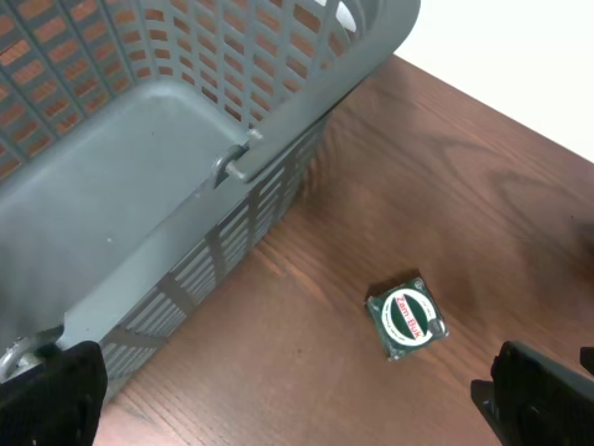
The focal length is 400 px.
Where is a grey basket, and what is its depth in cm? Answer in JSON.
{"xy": [113, 123], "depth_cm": 47.0}
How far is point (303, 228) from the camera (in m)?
0.451
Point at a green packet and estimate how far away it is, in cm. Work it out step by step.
Pixel: (405, 311)
Opposite edges: (395, 289), (419, 348)
Size in the image = √((419 − 395)² + (348 − 289)²) = 64 px
True size ≈ 6.0 cm
Depth = focal length × true size / size in the image = 400 × 6.0 / 64 = 37.5 cm
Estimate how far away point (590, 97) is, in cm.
45.9
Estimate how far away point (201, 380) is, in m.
0.384
